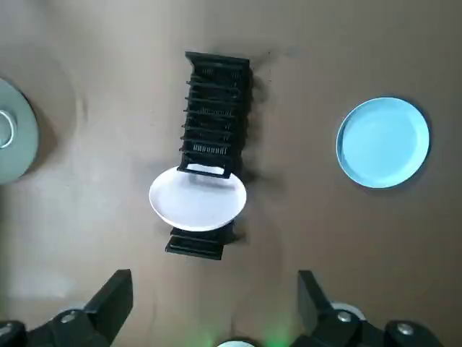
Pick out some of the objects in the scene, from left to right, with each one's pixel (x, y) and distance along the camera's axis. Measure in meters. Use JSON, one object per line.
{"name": "pale green pot lid", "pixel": [19, 128], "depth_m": 0.565}
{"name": "white plate", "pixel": [185, 201], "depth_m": 0.546}
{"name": "black dish rack", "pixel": [219, 98], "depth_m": 0.560}
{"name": "light blue plate", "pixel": [382, 142], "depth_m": 0.584}

